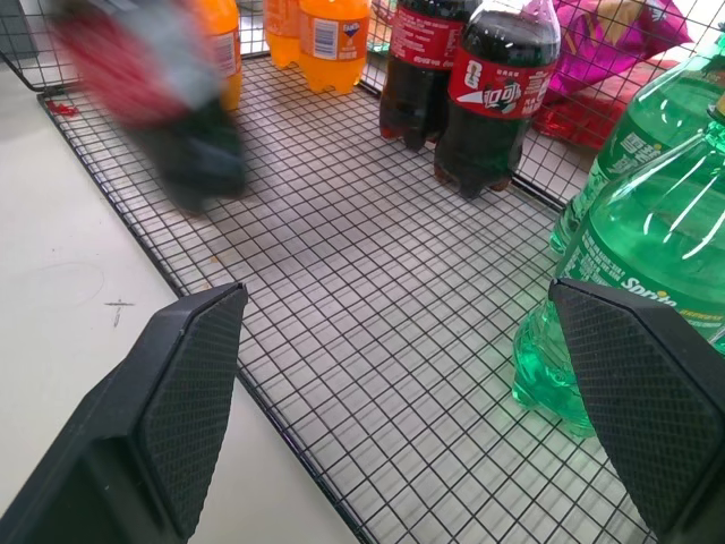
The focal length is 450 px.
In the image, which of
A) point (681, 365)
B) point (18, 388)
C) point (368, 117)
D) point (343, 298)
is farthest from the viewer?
point (368, 117)

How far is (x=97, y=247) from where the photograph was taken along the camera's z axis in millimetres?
269

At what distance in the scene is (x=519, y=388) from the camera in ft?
0.71

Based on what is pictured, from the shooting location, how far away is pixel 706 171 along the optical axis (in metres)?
0.14

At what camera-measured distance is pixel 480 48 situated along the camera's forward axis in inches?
10.41

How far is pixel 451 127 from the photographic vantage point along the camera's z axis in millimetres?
303

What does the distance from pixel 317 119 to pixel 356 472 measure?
1.034ft

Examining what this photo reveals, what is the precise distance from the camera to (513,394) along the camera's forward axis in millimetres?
224

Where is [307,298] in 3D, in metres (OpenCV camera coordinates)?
(-0.029, 0.015, 0.258)

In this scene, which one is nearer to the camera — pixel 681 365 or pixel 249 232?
pixel 681 365

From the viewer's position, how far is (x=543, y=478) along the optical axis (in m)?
0.20

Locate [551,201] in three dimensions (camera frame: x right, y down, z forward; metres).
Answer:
(0.153, -0.056, 0.352)

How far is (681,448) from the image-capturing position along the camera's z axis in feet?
0.21

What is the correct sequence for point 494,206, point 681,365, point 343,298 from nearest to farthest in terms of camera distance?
1. point 681,365
2. point 343,298
3. point 494,206

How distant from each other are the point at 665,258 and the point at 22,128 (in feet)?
1.42

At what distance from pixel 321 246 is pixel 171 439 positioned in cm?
23.0

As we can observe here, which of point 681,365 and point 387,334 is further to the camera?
point 387,334

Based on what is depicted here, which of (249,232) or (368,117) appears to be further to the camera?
(368,117)

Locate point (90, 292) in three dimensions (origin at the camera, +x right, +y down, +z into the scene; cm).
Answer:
(-14.8, 1.2, 24.4)

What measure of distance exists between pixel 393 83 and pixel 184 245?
192 mm

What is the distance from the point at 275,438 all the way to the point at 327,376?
0.04 m

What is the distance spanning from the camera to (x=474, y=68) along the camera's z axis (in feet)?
0.89

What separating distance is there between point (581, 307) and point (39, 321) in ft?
0.83
